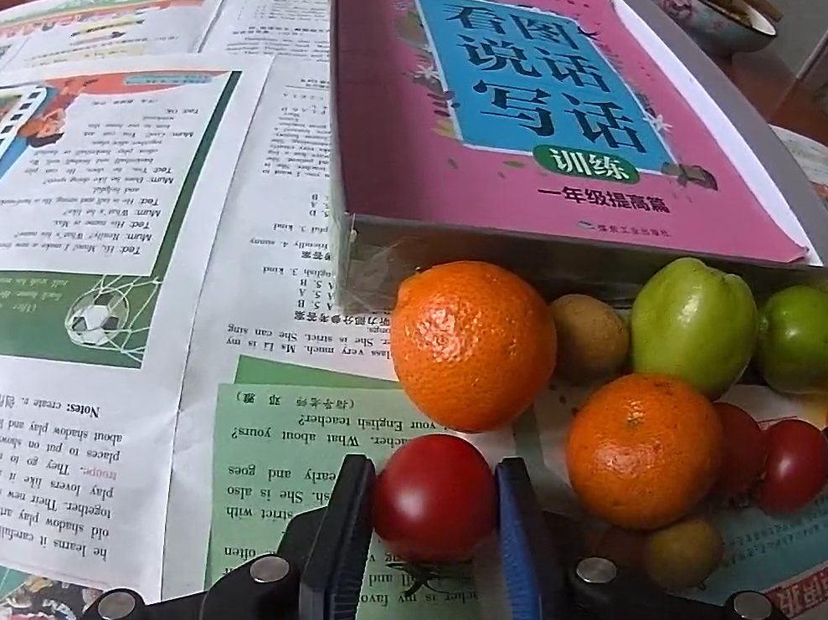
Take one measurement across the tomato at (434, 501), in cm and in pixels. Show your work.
Real size: about 3.0 cm
Edge pixels: (434, 433), (434, 564)
Apparent size = 564 - 433 = 131 px
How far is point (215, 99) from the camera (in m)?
0.194
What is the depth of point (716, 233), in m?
0.203
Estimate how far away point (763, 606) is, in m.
0.063
